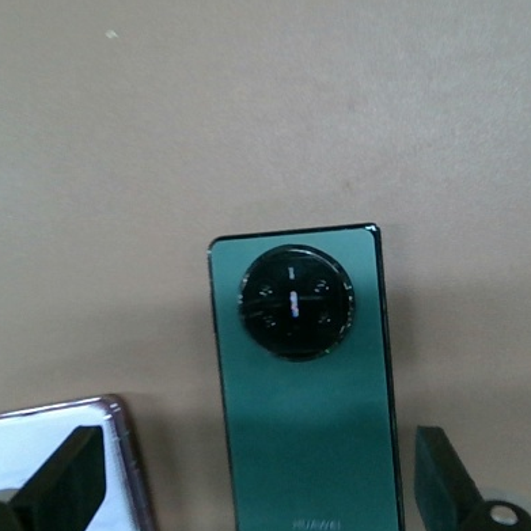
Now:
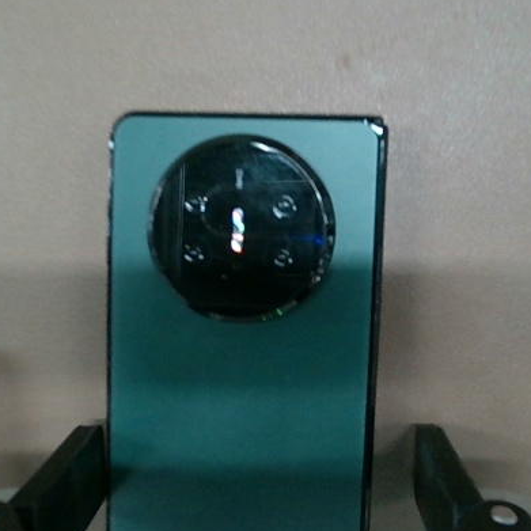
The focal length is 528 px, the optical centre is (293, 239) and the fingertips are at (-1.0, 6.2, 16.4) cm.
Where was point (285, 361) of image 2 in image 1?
[333, 382]
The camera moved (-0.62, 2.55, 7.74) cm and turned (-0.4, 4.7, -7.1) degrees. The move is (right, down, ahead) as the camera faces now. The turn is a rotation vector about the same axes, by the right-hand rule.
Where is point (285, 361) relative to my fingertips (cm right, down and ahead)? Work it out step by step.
Match in image 1: (333, 382)
Lens distortion: small, but the parallax is too slight for a reliable depth
Depth ~ 13.4 cm
Right of the camera = (x - centre x) * depth / focal length = (285 - 293) * 13.4 / 528 = -0.2 cm
Down from the camera = (y - centre y) * depth / focal length = (361 - 239) * 13.4 / 528 = 3.1 cm
Offset = (right, down, depth) - fingertips = (-0.2, 3.1, 13.4) - (-1.0, 6.2, 16.4) = (0.8, -3.1, -3.0) cm
Would the fingertips close on that exact spot? no
